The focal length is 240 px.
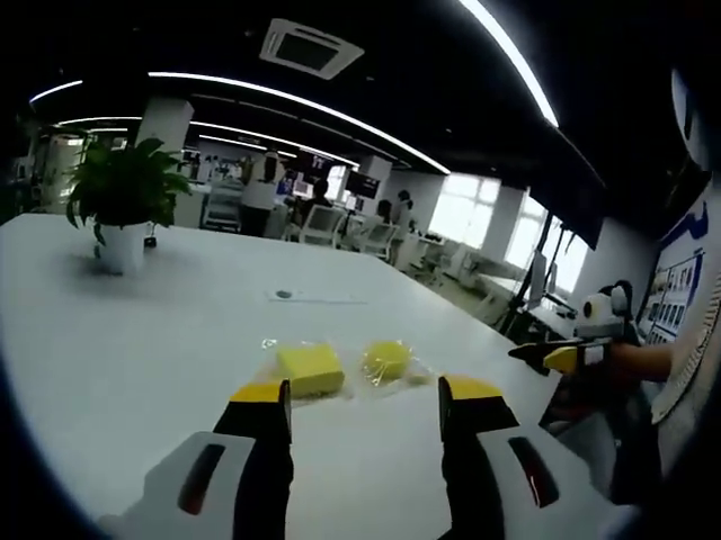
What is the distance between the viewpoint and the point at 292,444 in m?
0.22

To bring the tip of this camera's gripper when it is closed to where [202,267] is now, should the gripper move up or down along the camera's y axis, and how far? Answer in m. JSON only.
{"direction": "up", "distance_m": 0.058}

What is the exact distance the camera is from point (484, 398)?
0.07 m

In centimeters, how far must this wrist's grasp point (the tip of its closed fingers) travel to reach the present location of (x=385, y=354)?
30.8

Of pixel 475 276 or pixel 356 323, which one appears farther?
pixel 475 276

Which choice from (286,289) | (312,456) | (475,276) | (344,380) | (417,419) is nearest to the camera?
(312,456)

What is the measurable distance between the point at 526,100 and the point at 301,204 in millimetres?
3444

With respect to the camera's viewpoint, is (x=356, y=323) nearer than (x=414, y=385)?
No

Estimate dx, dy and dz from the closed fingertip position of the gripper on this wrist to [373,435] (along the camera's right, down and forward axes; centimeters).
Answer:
(1.4, 17.4, 14.2)

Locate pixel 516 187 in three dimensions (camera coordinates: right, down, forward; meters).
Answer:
(3.312, -1.810, 4.243)

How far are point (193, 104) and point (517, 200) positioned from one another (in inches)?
307.52

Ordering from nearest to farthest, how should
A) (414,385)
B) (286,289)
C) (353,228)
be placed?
(414,385) < (286,289) < (353,228)

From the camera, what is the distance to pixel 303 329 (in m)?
0.48

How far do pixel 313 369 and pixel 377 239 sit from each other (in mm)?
3089

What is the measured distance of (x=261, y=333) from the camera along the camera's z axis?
0.41 m

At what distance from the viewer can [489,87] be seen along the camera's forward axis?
6.667 feet

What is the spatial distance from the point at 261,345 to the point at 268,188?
262.9cm

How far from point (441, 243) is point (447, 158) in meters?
1.96

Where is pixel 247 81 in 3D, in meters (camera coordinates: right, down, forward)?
(-1.892, -3.026, 2.574)

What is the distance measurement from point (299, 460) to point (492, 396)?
245 millimetres

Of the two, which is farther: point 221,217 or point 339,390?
point 221,217

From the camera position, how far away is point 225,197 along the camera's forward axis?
2.61m

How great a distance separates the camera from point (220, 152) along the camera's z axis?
191.74 inches

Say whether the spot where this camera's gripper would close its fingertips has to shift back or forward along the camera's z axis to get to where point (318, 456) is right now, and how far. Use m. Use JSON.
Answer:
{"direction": "forward", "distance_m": 0.090}

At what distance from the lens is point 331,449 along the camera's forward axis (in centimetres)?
22.9

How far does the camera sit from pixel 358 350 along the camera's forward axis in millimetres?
465

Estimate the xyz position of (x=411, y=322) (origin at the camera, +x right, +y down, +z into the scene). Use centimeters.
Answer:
(13.4, 15.1, 67.0)
